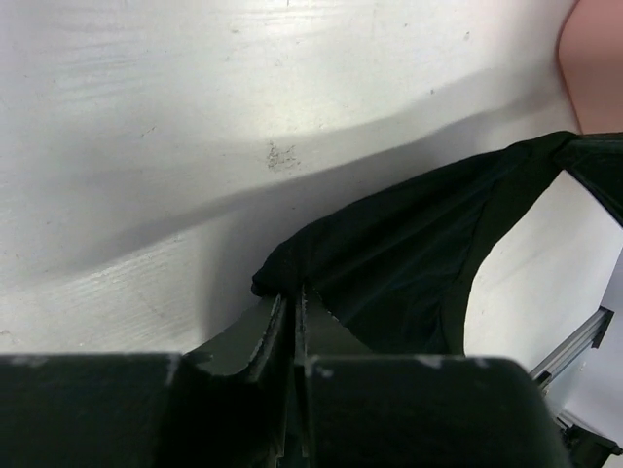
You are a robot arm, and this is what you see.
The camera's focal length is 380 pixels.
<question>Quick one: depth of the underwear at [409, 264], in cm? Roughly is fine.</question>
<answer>Approx. 24 cm</answer>
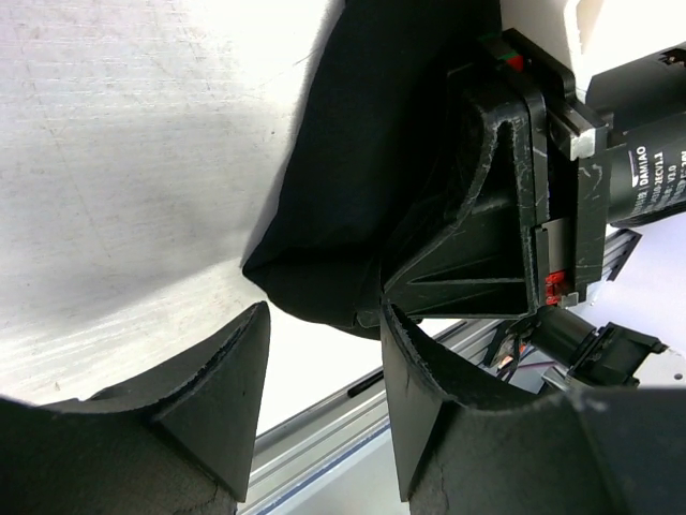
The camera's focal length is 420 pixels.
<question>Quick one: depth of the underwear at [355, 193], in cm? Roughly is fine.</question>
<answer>Approx. 19 cm</answer>
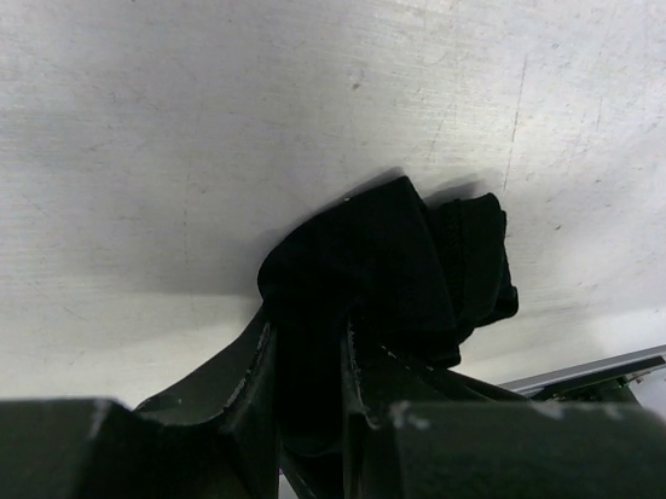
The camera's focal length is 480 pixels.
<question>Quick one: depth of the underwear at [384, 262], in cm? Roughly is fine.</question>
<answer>Approx. 13 cm</answer>
